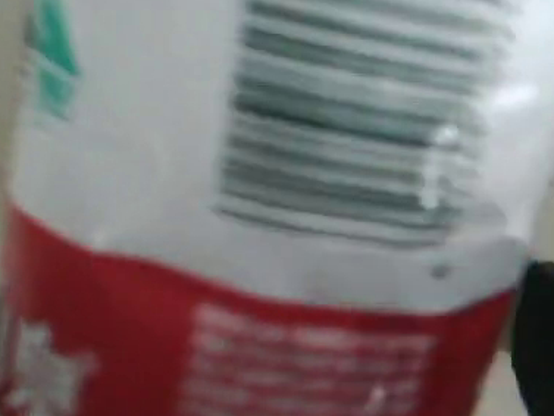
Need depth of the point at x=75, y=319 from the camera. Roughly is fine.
I'd estimate 8 centimeters.
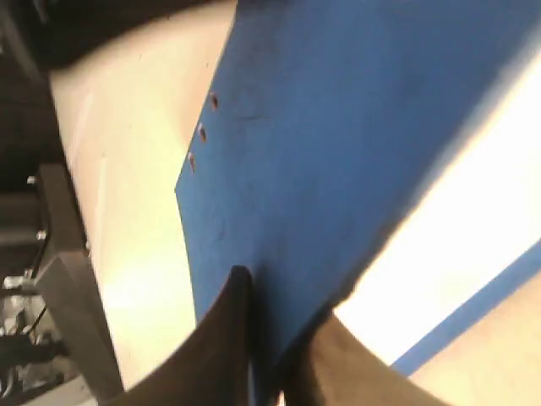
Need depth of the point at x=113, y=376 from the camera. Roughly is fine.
I'd estimate 49 centimeters.
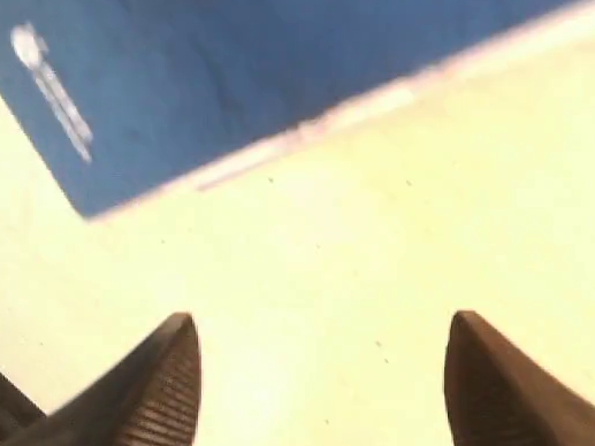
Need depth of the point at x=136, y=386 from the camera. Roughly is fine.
I'd estimate 9 centimeters.
